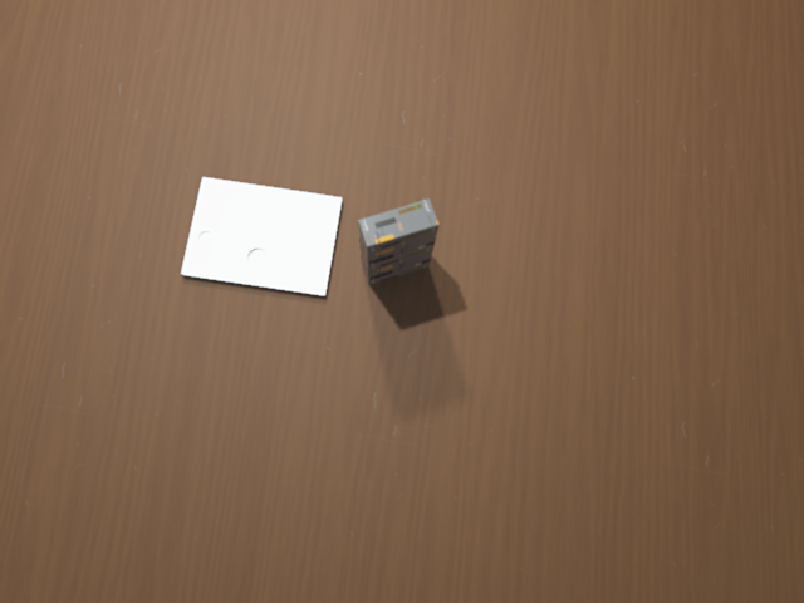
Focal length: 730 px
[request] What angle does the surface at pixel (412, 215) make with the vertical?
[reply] 90 degrees
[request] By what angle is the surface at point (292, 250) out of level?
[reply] 0 degrees
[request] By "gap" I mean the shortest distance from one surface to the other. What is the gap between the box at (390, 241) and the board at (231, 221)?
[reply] 0.034 m
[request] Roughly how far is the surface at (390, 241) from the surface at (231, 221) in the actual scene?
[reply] 0.234 m
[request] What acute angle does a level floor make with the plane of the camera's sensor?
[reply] 14 degrees
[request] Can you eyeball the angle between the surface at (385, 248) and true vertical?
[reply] 1 degree
